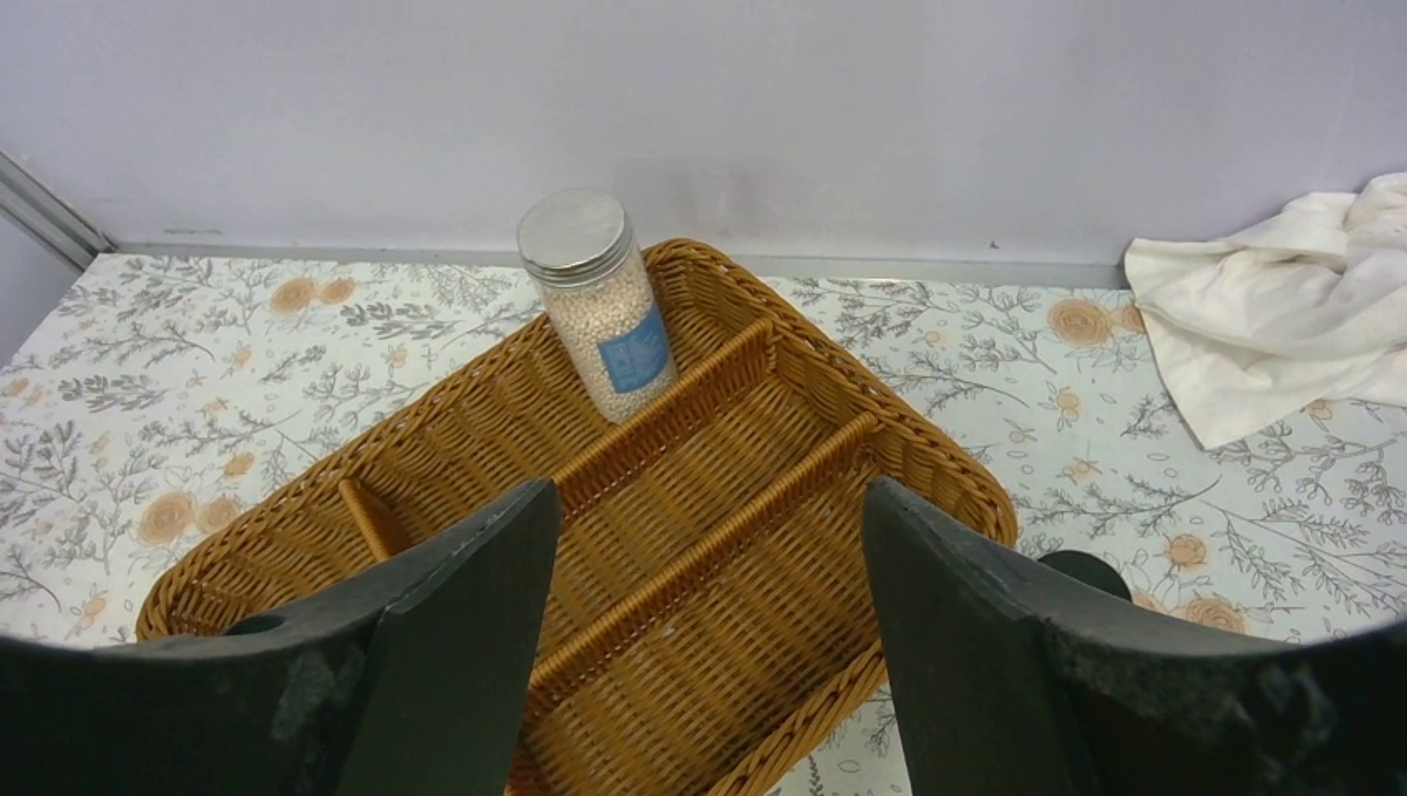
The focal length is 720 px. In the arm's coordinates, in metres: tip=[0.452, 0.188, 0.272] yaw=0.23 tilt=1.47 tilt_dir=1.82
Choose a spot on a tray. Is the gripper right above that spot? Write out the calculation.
Tray: pixel (956, 473)
Spot straight below the gripper: (786, 727)
Offset right in the picture ≈ 0.096 m
Offset up in the picture ≈ 0.109 m
Picture right, in the arm's axes = (cos(yaw), sin(yaw)) = (cos(0.23), sin(0.23)) = (0.974, 0.228)
Picture up, in the arm's axes = (-sin(yaw), cos(yaw)) = (-0.228, 0.974)
Move = offset right × picture right + offset up × picture up = 0.096 × (0.974, 0.228) + 0.109 × (-0.228, 0.974) = (0.069, 0.128) m
Goal = tip + move = (0.452, 0.188) + (0.069, 0.128) = (0.521, 0.316) m
Distance to move = √(0.069² + 0.128²) = 0.145 m
Lined up (within 0.02 m)? 0.145 ≥ 0.02, so no
